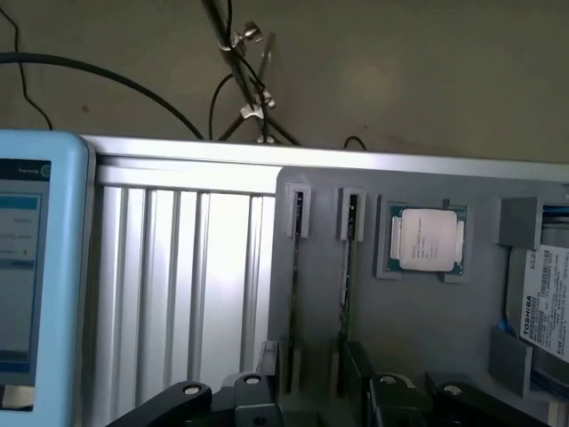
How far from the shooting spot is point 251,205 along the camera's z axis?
0.868 ft

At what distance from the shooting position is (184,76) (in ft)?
3.645

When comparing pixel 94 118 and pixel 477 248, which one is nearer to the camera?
pixel 477 248

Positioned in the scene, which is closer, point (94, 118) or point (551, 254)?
point (551, 254)

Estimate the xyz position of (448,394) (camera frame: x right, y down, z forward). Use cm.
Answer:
(4.2, 4.5, 8.9)

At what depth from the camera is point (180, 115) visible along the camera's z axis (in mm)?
476

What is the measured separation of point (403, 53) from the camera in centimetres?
110.4

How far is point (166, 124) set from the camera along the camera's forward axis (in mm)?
1108

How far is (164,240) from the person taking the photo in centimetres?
26.5

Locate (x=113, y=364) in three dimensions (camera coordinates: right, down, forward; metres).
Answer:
(-0.130, 0.112, 0.265)

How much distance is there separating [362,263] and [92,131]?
3.711ft

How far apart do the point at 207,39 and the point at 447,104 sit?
79.2cm

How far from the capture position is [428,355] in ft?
0.828

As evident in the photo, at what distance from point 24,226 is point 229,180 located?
0.141 m

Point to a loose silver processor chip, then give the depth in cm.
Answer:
(426, 237), 23.7 cm

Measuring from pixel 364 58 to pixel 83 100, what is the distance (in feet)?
2.993

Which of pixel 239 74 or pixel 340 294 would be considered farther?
pixel 239 74

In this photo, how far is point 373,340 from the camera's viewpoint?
25.2cm

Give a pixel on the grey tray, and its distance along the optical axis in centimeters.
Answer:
[419, 330], 25.2 centimeters
